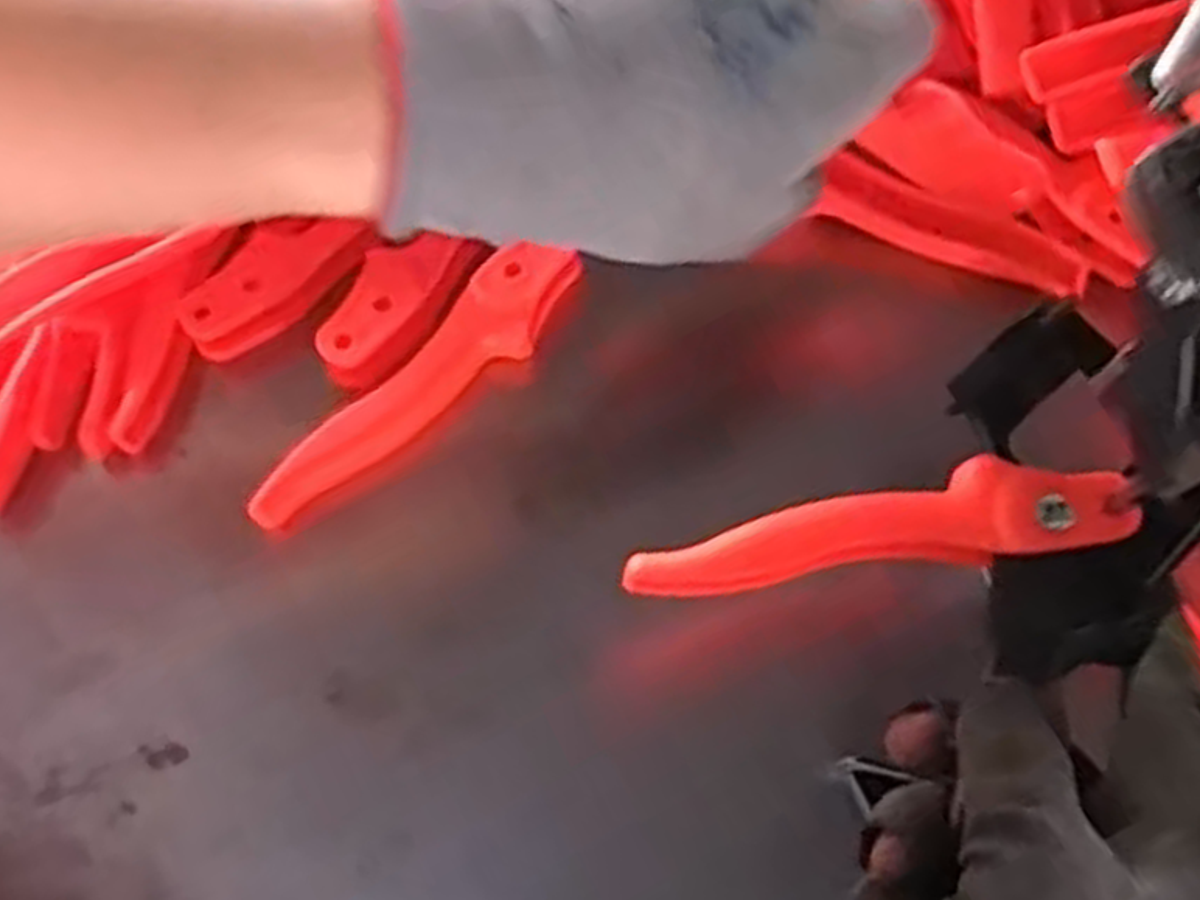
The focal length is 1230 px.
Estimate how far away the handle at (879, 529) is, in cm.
31.0
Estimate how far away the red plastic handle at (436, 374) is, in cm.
37.6
